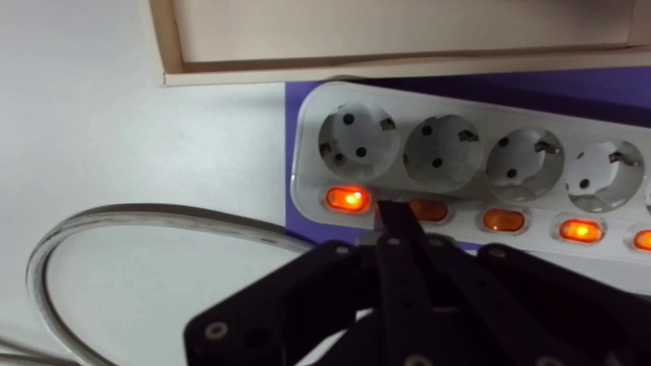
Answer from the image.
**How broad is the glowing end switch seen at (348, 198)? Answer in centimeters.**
1.4 cm

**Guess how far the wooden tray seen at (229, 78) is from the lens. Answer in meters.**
0.195 m

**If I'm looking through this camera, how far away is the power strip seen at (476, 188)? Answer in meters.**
0.191 m

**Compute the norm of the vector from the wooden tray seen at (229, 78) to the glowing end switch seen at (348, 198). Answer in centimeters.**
8.8 cm

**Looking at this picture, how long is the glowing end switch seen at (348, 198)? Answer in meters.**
0.024 m

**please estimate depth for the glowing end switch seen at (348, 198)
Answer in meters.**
0.194 m

